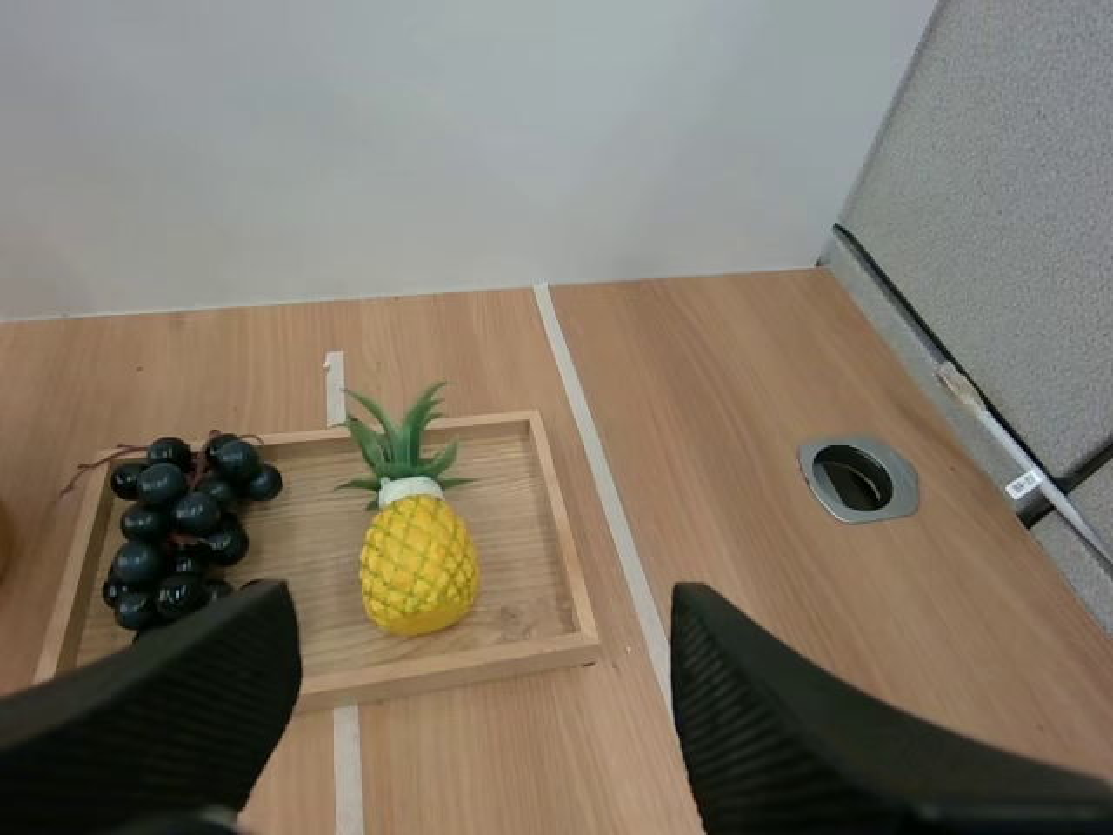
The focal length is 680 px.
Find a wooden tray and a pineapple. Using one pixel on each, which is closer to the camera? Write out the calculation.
Wooden tray: pixel (531, 625), depth ≈ 36.2 cm
Pineapple: pixel (419, 573), depth ≈ 31.5 cm
Compare the depths: 31.5 < 36.2
Closer to the camera: pineapple
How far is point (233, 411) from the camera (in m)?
0.45
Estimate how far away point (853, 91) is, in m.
0.49
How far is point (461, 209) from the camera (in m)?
0.49
